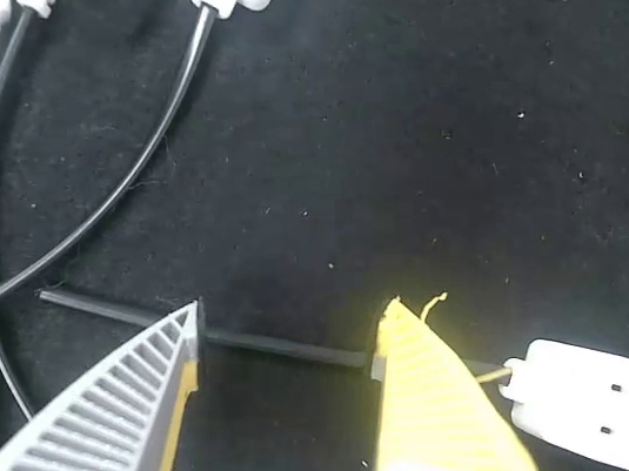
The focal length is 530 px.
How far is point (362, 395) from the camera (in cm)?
15.5
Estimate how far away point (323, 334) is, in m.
0.15
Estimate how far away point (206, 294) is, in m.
0.15
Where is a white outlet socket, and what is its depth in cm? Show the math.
Location: (587, 398)
Opposite edges: (567, 448), (592, 350)
Size in the image = sqrt((592 - 567)^2 + (448 - 350)^2) = 101 px
Physical size: about 2.8 cm
Depth = focal length * physical size / size in the image = 530 * 2.8 / 101 = 14.7 cm
